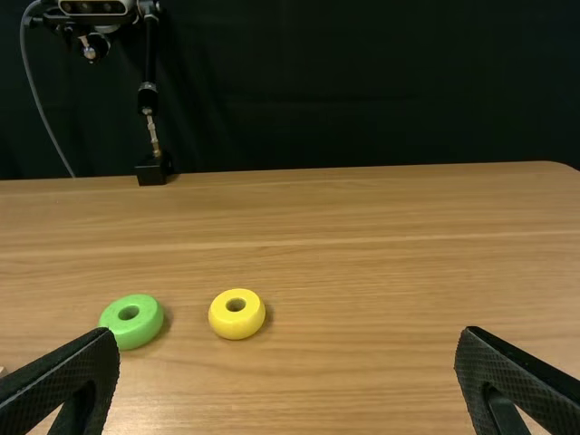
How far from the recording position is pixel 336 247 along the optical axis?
0.413 meters

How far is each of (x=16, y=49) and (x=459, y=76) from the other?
0.804 meters

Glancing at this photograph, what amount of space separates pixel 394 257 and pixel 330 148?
1.260 feet

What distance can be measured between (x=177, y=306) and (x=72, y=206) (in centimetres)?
31.5

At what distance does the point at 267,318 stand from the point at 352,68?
0.511 metres

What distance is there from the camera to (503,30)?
60.8cm

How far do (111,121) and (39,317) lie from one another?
471 millimetres

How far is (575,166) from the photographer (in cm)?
72.7

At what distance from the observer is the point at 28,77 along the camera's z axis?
61.3 centimetres

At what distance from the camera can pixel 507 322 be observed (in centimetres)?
30.4

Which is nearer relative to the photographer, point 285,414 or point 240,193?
point 285,414

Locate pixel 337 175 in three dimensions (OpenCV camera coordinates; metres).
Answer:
(0.090, -0.074, 0.596)

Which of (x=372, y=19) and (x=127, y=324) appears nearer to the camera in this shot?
(x=127, y=324)

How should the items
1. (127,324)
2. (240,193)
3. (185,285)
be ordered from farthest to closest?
(240,193)
(185,285)
(127,324)

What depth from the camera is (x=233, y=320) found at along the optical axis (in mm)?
293

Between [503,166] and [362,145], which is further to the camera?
[362,145]

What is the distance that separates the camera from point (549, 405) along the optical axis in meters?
0.062

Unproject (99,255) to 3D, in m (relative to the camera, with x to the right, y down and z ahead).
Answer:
(-0.222, 0.043, 0.419)

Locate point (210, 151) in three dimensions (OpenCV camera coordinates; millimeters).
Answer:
(-154, -141, 735)

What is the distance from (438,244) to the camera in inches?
16.13

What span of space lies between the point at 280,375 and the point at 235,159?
544 millimetres

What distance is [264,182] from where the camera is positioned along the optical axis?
0.581 meters

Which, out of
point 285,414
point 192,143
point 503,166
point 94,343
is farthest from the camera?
point 192,143
